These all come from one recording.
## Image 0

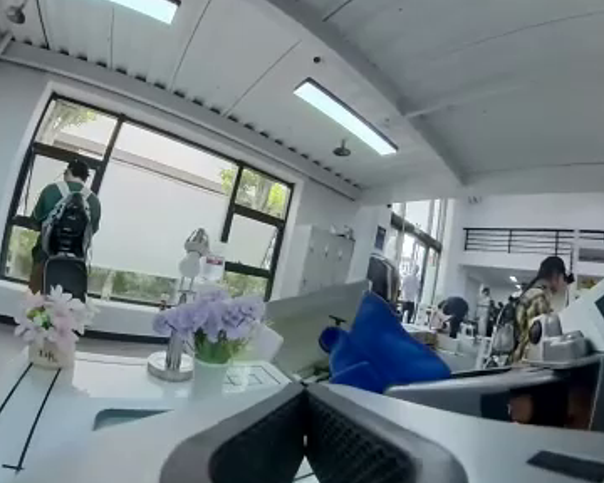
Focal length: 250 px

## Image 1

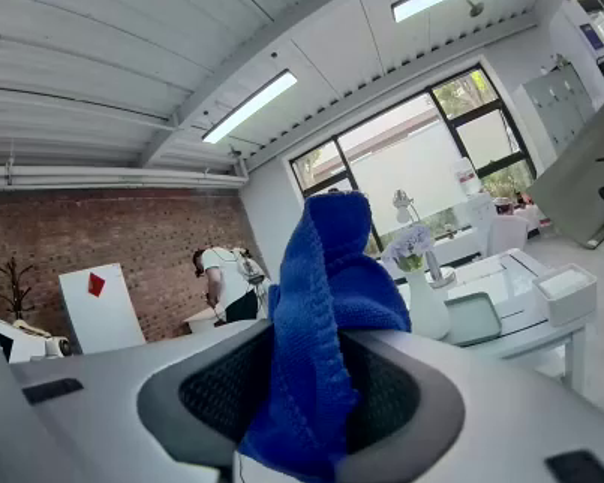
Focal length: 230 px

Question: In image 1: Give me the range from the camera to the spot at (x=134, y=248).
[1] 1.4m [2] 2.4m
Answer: [2]

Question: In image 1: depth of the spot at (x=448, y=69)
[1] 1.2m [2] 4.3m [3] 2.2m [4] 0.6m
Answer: [3]

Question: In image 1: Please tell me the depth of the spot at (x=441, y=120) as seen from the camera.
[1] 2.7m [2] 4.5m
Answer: [1]

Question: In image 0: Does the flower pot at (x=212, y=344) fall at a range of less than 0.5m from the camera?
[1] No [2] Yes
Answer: [2]

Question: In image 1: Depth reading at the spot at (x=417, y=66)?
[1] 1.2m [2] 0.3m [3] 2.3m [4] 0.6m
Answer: [3]

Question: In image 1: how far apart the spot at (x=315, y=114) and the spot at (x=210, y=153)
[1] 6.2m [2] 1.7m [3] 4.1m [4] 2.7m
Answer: [2]

